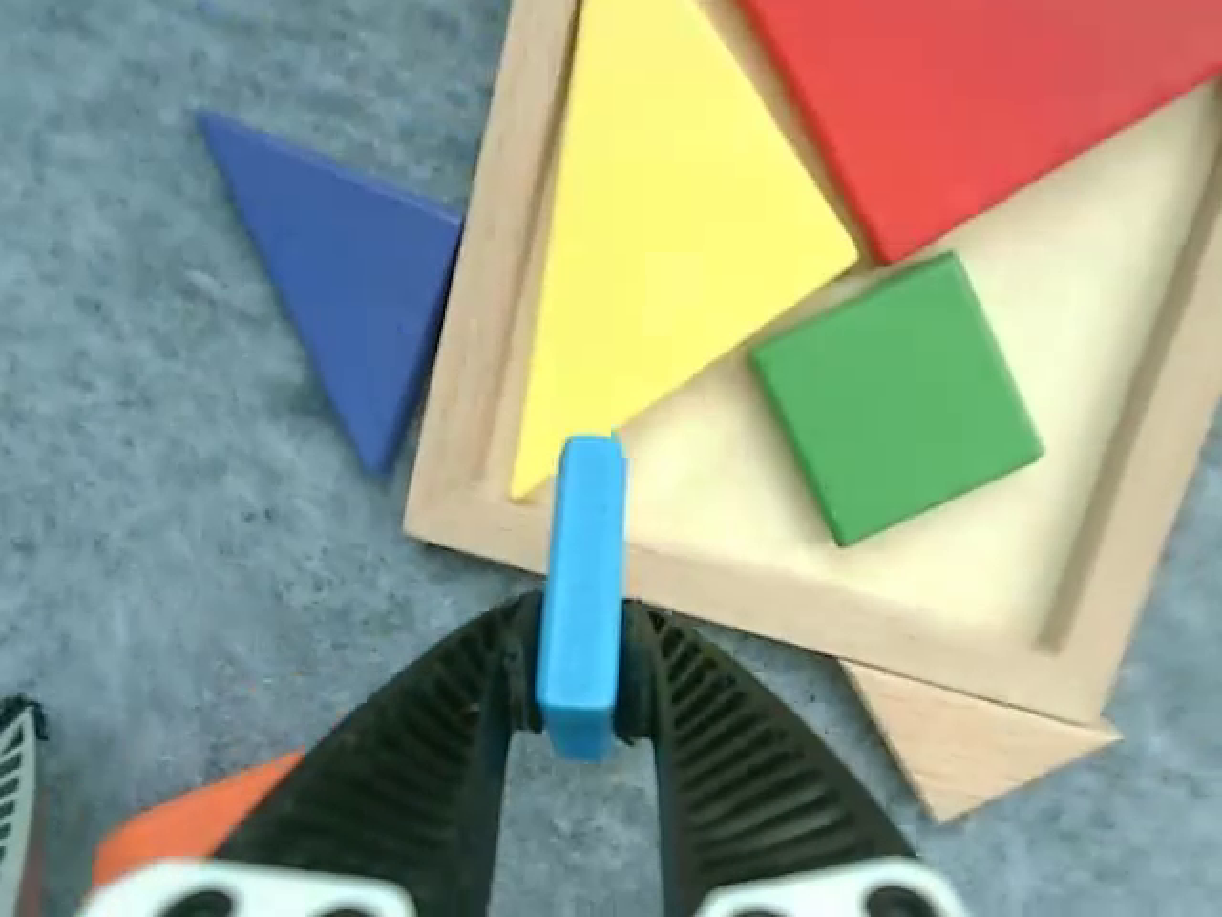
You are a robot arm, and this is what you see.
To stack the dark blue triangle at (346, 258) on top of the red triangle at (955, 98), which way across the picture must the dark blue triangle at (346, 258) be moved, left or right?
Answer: Right
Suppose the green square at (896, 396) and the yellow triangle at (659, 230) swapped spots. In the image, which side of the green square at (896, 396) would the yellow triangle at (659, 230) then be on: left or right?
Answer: Right
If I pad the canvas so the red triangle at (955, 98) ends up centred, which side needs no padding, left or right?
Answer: Left
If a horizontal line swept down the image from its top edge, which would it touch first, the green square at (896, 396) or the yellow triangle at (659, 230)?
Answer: The yellow triangle
